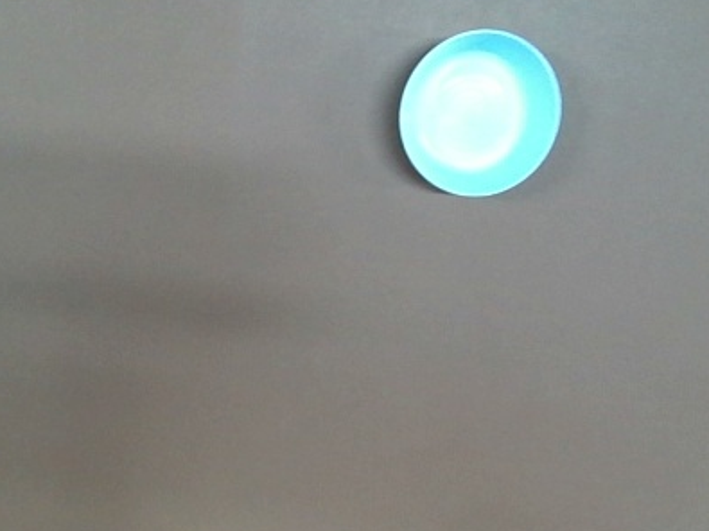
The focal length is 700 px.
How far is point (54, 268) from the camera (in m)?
0.607
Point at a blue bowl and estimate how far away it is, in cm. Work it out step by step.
Pixel: (481, 94)
Opposite edges: (405, 150), (554, 75)
Size in pixels = √((554 - 405)² + (150 - 75)²) = 167 px
Actual size ≈ 12.3 cm
Depth = focal length × actual size / size in pixels = 700 × 12.3 / 167 = 51.6 cm
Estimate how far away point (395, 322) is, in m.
0.624
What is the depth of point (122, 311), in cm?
62.1
